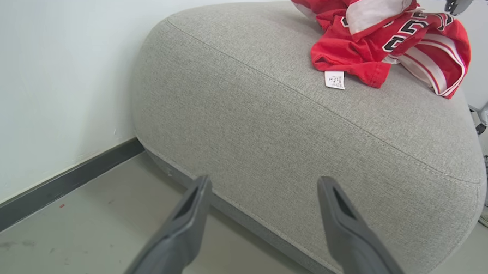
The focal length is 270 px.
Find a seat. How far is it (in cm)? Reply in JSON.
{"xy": [268, 119], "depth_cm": 33.7}
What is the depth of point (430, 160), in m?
0.308
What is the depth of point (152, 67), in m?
0.385
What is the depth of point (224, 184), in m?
0.414
